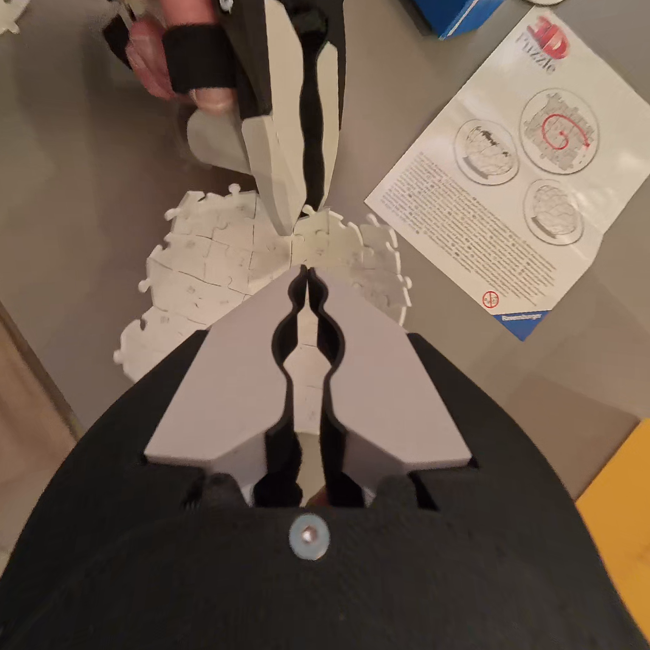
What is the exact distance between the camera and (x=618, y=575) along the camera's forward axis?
0.663 feet

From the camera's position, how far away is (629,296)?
0.261 metres

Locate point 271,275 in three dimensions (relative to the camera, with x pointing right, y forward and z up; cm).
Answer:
(-3.1, 19.1, 2.8)

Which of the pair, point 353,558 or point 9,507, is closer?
point 353,558

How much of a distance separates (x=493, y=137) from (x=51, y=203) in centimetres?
29.9

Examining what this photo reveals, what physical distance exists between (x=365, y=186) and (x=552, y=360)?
7.05 inches

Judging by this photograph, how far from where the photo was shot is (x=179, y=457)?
64 millimetres

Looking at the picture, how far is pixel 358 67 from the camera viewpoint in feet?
0.743

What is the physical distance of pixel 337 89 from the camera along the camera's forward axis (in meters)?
0.179

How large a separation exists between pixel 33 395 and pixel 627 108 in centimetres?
45.9

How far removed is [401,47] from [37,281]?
285mm

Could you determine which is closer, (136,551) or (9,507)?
(136,551)

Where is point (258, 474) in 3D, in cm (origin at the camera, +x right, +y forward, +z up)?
(-1.5, 7.5, -3.2)

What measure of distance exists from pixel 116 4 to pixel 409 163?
215 millimetres

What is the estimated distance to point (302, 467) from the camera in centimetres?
22.4

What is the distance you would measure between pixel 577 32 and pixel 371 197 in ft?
0.688

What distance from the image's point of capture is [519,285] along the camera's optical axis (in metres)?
0.246

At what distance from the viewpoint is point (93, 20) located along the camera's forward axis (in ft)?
0.646

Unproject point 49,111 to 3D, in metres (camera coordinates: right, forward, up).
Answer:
(-0.171, 0.194, 0.132)

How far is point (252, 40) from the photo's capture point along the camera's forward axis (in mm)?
114
